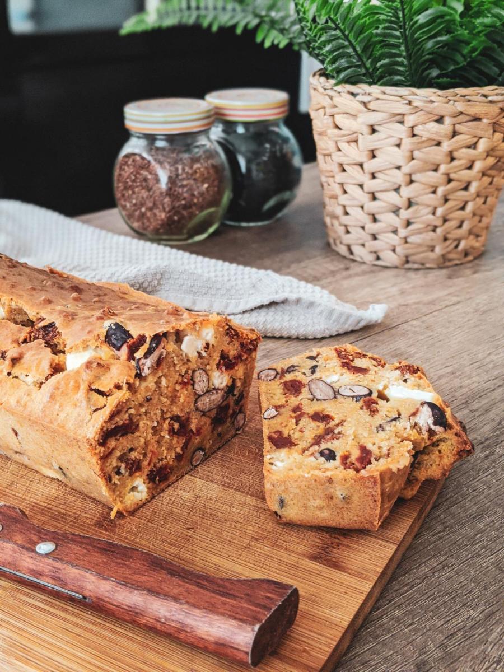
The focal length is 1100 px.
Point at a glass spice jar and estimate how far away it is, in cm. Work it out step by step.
Position in the image: (171, 171)
Opposite edges: (164, 98), (178, 242)
Apparent size = sqrt((178 - 164)^2 + (242 - 98)^2) = 145 px
Actual size: about 10.8 cm
Depth = focal length * actual size / apparent size = 1100 * 10.8 / 145 = 81.9 cm
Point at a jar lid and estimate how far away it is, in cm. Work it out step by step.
Position in the image: (168, 115)
Opposite edges: (124, 116), (214, 115)
Apparent size = sqrt((214 - 124)^2 + (116 - 115)^2) = 90 px
Actual size: about 6.6 cm
Depth = focal length * actual size / apparent size = 1100 * 6.6 / 90 = 80.7 cm
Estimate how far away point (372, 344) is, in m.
0.72
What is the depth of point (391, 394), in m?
0.60
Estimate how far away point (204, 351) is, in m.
0.60
